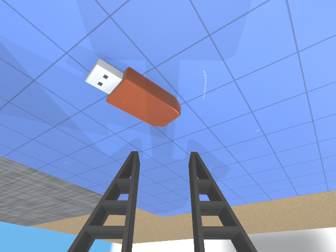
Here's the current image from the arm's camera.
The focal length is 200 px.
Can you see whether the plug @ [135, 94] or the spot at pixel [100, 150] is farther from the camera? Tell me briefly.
The spot at pixel [100, 150] is the farther one.
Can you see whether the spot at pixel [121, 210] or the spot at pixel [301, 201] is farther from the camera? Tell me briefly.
The spot at pixel [301, 201] is the farther one.
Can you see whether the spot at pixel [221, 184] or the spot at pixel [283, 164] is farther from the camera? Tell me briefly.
The spot at pixel [221, 184] is the farther one.
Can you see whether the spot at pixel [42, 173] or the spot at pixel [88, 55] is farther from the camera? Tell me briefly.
The spot at pixel [42, 173] is the farther one.
